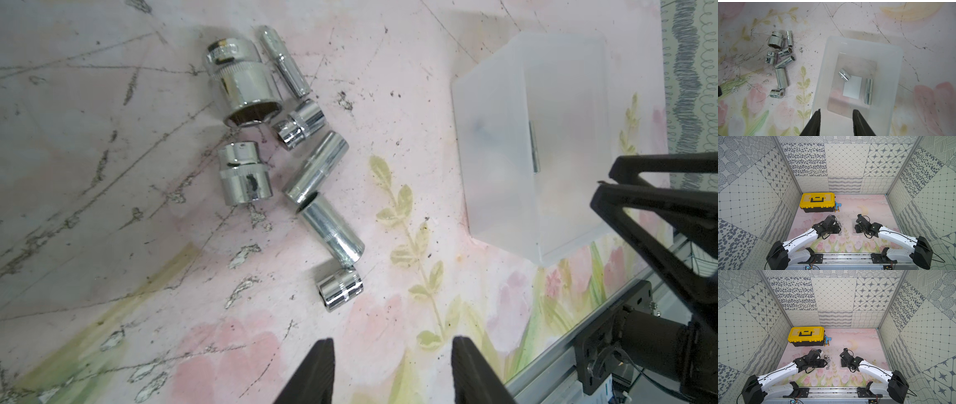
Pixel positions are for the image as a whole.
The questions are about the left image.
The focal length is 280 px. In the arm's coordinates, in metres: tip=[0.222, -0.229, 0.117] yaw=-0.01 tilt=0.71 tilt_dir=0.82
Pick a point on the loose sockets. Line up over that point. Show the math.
Loose sockets: pixel (316, 166)
Spot straight below the gripper: (321, 290)
Error right in the picture: about -0.005 m
Error up in the picture: about 0.070 m
Picture right, in the arm's axes = (cos(yaw), sin(yaw)) = (cos(-0.01), sin(-0.01)) = (1.000, -0.010)
Picture up, in the arm's axes = (-sin(yaw), cos(yaw)) = (0.010, 1.000)
Move = error right * picture right + error up * picture up = -0.005 * (1.000, -0.010) + 0.070 * (0.010, 1.000) = (-0.004, 0.070) m
Goal = tip + move = (0.222, -0.229) + (-0.004, 0.070) = (0.218, -0.159) m
Length of the move = sqrt((-0.004)^2 + 0.070^2) = 0.070 m
Lined up before the move (within 0.02 m)? 0.070 >= 0.02, so no
